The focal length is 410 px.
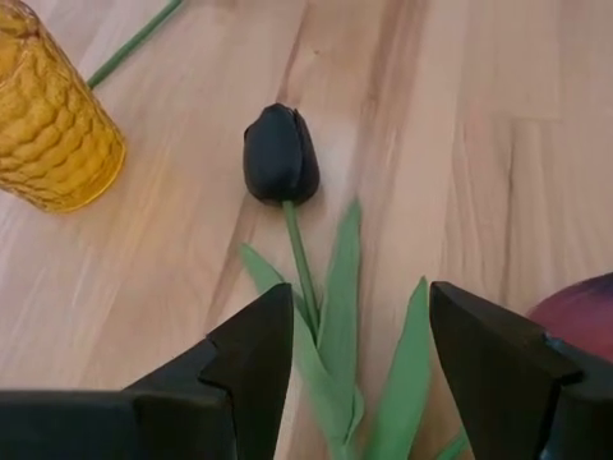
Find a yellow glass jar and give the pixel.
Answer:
(3, 109)

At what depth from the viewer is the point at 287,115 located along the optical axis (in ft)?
0.607

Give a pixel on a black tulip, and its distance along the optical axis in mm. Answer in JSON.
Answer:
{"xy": [280, 152], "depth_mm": 176}

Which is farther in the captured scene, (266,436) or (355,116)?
(355,116)

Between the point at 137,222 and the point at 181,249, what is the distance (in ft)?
0.100

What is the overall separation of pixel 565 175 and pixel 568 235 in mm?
29

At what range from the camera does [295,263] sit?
18.0 centimetres

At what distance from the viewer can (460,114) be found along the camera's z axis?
0.201 m

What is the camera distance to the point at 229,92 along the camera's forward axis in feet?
0.769

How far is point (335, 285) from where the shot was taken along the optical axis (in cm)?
16.6

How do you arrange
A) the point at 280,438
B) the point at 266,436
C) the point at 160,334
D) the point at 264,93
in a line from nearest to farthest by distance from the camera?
the point at 266,436
the point at 280,438
the point at 160,334
the point at 264,93

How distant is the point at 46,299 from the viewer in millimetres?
197

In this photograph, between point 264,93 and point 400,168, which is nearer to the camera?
point 400,168

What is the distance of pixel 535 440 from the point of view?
6.0cm

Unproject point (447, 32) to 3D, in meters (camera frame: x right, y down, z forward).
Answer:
(0.078, -0.109, 0.226)

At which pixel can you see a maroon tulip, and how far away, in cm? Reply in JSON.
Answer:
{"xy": [611, 317], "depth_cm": 12.0}

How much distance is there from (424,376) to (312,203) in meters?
0.090

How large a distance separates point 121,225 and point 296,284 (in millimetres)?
96

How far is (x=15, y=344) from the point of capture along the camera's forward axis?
0.621 ft

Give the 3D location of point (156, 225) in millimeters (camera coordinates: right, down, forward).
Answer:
(-73, -2, 204)
